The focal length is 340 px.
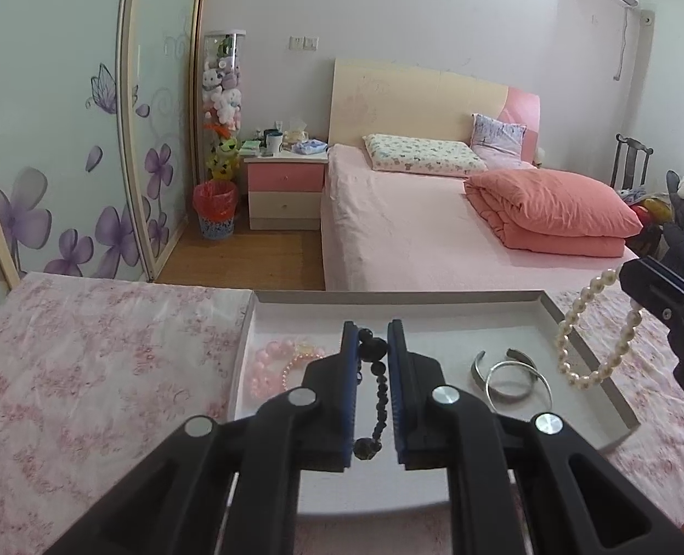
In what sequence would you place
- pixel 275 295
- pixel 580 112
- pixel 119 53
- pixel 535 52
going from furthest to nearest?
pixel 580 112, pixel 535 52, pixel 119 53, pixel 275 295

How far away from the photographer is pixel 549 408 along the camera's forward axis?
248mm

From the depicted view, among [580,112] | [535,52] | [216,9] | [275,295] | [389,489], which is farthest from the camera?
[580,112]

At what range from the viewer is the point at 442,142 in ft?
6.26

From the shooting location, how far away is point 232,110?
1699 mm

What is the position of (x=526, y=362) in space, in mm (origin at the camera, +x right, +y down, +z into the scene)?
(181, 89, 293)

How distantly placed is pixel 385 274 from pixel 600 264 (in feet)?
3.06

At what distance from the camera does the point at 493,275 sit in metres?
0.99

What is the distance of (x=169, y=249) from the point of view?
5.542ft

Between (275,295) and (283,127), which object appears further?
(283,127)

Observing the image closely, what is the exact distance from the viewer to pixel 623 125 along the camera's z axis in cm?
201.5

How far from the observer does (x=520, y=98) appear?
6.080ft

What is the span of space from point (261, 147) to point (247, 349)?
177.5 cm

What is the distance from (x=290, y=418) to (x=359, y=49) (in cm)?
216.4

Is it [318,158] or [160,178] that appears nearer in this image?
[160,178]

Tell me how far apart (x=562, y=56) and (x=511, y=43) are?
49.0 centimetres

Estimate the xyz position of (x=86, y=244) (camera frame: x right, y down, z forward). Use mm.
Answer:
(-921, -94, 950)

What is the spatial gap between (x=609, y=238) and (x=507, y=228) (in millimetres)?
493

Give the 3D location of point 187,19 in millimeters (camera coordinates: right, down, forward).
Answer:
(-935, -1431, 1356)

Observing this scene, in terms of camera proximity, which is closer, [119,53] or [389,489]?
[389,489]

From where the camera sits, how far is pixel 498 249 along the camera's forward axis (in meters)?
1.13

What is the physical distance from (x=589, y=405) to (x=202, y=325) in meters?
0.39

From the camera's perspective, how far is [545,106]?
1.95 m
